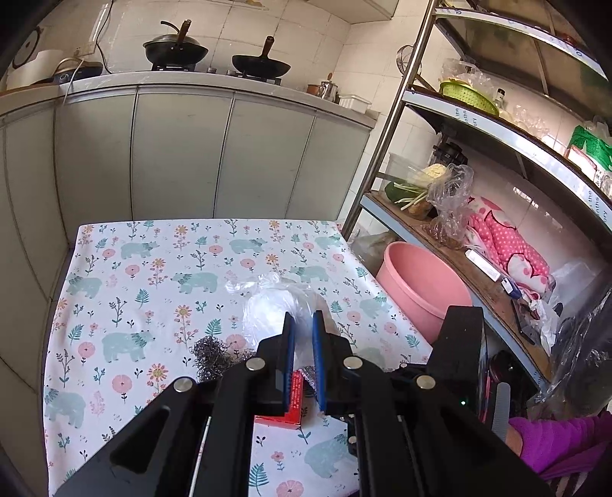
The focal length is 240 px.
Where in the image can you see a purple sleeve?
[554,443]

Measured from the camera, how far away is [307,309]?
121mm

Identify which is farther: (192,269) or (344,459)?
(192,269)

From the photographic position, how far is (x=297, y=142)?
3.357ft

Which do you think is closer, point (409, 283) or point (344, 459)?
point (344, 459)

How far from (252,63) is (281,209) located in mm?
802

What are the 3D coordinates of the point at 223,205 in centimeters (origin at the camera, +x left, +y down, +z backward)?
(38.3, -25.9, -105.5)

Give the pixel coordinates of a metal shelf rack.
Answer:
(497, 126)

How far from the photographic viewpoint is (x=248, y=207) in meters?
1.134

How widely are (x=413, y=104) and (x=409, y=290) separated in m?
0.578

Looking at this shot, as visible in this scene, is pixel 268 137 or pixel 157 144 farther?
pixel 268 137

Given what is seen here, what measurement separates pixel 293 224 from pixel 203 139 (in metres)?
0.657

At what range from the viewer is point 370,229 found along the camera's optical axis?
126.7 cm

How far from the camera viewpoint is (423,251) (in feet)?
1.692

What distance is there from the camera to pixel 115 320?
0.667 ft

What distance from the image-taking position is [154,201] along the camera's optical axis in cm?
85.5

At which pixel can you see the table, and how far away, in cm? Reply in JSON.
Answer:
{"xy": [114, 306], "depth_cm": 21.6}

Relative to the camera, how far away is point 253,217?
118.7 centimetres

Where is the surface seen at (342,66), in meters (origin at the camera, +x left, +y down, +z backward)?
(-0.269, -1.364, -1.233)

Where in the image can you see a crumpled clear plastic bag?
(275,306)

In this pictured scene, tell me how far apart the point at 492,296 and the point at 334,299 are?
439 millimetres
